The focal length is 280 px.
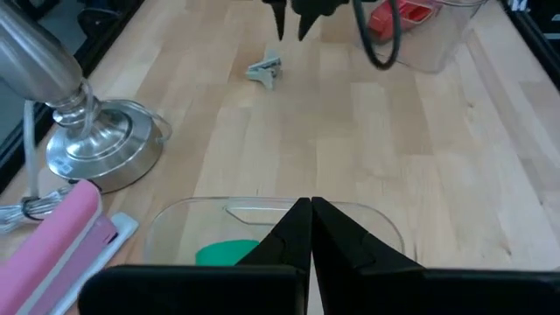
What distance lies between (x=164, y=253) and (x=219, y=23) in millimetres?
441

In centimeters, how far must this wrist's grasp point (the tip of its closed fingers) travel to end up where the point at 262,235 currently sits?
19.6

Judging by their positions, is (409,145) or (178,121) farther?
(178,121)

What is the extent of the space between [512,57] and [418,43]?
6.48 inches

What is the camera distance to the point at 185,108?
1.348ft

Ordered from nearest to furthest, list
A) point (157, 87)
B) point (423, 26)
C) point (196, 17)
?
point (423, 26) → point (157, 87) → point (196, 17)

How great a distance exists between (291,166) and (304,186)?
1.24 inches

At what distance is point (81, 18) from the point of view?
1.734 ft

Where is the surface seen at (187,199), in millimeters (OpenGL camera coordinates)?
(-108, -44, -324)

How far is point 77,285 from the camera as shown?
0.261 metres

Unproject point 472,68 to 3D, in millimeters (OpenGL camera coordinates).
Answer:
(290, 140, -428)

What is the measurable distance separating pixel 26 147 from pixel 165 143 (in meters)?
0.139

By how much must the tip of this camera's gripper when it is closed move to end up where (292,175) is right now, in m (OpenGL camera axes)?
(0.002, 0.001, -0.226)

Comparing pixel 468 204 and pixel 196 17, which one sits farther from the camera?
pixel 196 17

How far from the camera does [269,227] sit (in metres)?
0.300

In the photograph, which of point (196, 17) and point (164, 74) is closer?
point (164, 74)

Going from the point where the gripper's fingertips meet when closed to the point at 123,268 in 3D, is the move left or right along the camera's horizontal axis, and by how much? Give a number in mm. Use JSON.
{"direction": "left", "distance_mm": 30}

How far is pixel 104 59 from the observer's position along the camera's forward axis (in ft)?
1.620

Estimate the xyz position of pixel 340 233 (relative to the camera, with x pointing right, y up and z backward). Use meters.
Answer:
(0.015, -0.019, -0.074)

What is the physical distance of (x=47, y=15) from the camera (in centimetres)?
240.2

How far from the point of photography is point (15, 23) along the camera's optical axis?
0.226 metres

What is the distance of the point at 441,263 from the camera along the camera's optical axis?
0.268m

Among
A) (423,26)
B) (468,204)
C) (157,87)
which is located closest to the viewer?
(468,204)

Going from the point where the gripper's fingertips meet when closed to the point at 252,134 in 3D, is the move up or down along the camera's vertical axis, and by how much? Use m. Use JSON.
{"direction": "up", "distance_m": 0.054}

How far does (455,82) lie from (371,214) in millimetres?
259

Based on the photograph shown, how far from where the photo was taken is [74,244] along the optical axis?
9.41 inches

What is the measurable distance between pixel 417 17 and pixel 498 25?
22.0 cm
